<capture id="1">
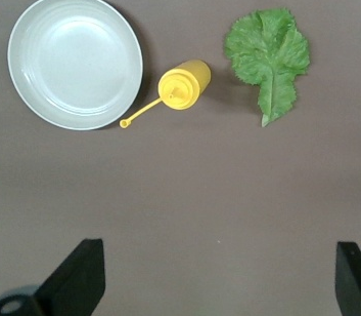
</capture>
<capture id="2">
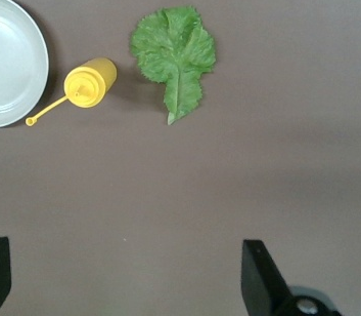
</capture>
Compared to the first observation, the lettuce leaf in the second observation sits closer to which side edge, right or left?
Left
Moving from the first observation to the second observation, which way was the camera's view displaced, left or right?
Right
